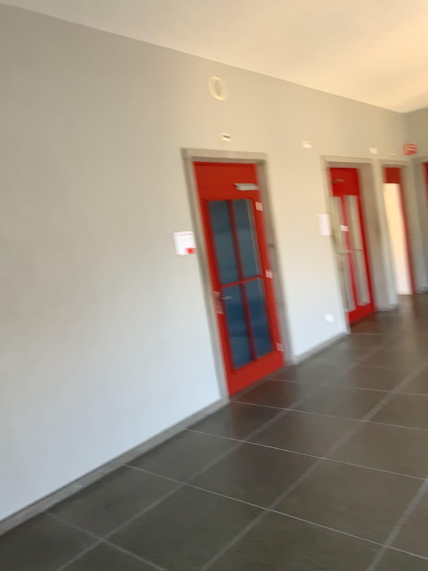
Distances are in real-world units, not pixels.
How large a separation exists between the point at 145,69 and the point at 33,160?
4.73 feet

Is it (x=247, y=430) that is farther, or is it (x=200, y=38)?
(x=200, y=38)

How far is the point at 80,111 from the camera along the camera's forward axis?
3564 mm

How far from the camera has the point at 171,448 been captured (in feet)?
12.4

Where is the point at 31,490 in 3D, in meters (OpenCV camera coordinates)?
(-1.19, 1.38, 3.12)

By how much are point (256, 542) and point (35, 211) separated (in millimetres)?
2446

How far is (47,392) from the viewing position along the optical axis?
3227 millimetres

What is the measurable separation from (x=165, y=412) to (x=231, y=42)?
133 inches

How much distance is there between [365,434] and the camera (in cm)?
350

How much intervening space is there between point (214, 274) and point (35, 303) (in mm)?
1869

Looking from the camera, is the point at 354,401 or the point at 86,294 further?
the point at 354,401

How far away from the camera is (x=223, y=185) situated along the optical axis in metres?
4.86

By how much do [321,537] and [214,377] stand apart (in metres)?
2.22

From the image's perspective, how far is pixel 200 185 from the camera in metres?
4.58

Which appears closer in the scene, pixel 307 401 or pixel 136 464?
pixel 136 464

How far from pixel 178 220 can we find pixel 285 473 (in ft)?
7.55

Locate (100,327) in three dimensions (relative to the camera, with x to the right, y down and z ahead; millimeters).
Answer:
(-849, 367, 3592)

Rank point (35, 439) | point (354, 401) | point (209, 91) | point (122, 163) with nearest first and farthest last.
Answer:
point (35, 439)
point (122, 163)
point (354, 401)
point (209, 91)

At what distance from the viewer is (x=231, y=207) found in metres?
4.95

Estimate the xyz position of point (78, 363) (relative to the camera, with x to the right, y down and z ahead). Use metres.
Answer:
(-0.97, 0.61, 3.42)

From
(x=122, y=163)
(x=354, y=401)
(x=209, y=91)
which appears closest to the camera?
(x=122, y=163)

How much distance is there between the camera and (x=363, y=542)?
7.77 feet

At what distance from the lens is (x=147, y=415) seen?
3875 millimetres
